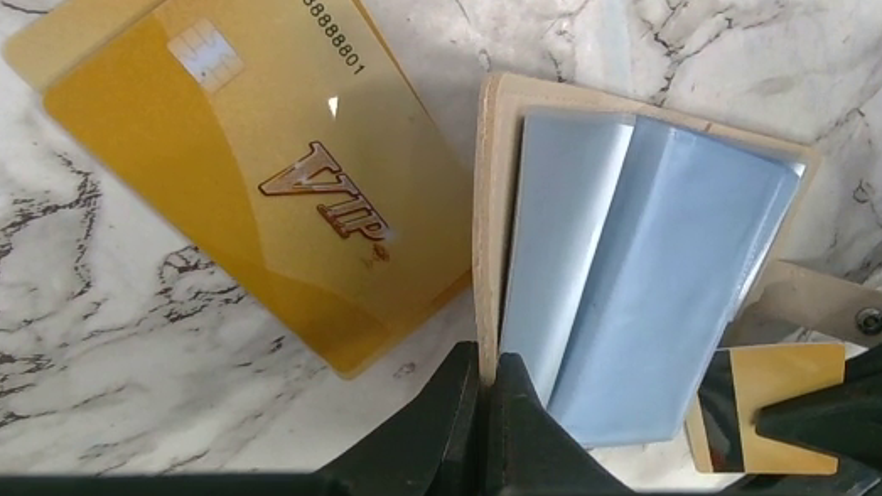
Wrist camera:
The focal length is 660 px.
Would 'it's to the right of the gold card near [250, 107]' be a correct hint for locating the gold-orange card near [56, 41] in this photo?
no
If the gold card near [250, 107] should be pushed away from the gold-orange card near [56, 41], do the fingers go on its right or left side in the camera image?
left
